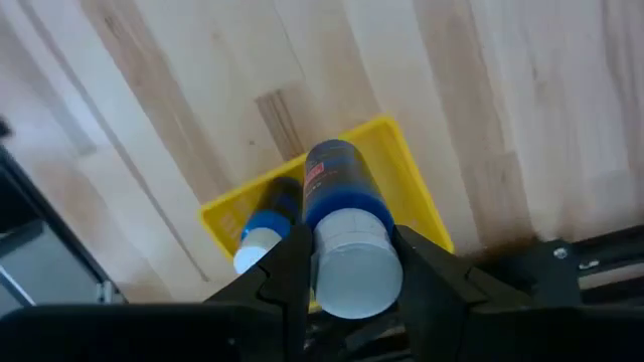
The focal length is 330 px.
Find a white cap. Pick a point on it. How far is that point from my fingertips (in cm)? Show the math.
Where the fingertips would meet: pixel (353, 237), depth ≈ 10.9 cm
White cap: pixel (358, 283), depth ≈ 9.1 cm
Forward = object depth − fingertip depth = 9.1 − 10.9 = -1.8 cm
Right of the fingertips ≈ 0.0 cm
Down from the fingertips ≈ 1.0 cm
Distance = √(forward² + right² + down²) = √((-1.8)² + 0.0² + 1.0²) = 2.1 cm
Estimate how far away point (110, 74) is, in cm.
25.7
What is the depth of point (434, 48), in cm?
23.1
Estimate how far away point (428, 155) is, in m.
0.262
